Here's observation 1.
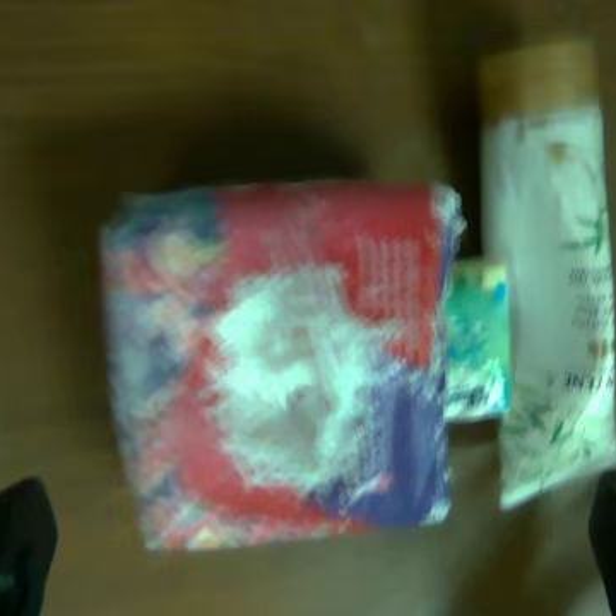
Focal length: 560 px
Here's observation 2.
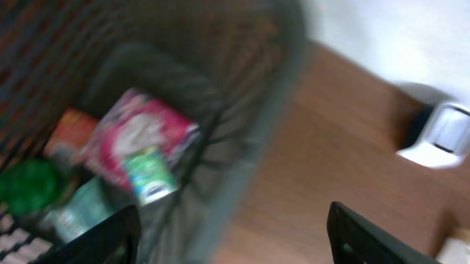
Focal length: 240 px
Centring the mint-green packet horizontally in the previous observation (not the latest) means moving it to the left.
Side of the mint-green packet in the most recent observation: left.
